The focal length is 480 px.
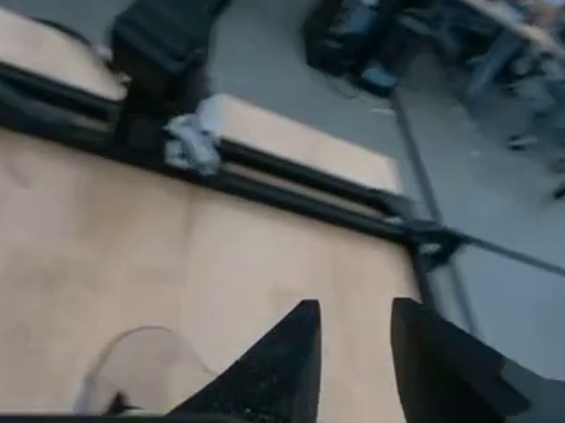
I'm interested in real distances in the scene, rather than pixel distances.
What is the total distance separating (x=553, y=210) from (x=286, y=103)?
6.727ft

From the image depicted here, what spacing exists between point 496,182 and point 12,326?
3085 millimetres

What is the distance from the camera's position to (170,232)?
1.555 ft

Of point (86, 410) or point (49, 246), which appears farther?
point (49, 246)

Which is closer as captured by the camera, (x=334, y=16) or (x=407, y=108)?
(x=334, y=16)

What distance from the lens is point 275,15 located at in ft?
9.695

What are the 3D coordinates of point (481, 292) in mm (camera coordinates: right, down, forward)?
(936, 380, 2171)

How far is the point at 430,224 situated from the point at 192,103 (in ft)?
1.165

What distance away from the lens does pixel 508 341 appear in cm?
203.1

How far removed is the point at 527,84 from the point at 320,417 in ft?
15.180

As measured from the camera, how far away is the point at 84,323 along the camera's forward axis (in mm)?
379

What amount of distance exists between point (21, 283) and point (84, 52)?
1.029 feet

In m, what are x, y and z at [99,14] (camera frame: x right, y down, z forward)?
(-0.773, -0.837, 2.101)

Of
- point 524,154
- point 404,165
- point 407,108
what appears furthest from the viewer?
point 524,154

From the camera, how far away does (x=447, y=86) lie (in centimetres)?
362.2

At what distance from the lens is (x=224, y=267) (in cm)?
47.9

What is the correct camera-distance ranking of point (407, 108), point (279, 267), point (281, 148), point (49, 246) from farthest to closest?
point (407, 108) > point (281, 148) > point (279, 267) > point (49, 246)

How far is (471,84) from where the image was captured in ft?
11.729

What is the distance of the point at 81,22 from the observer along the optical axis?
6.581 feet

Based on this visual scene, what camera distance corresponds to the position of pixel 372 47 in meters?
2.807

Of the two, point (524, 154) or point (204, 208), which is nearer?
point (204, 208)

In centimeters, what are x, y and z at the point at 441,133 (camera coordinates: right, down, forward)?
(103.1, -50.4, 305.2)

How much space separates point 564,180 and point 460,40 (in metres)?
1.430
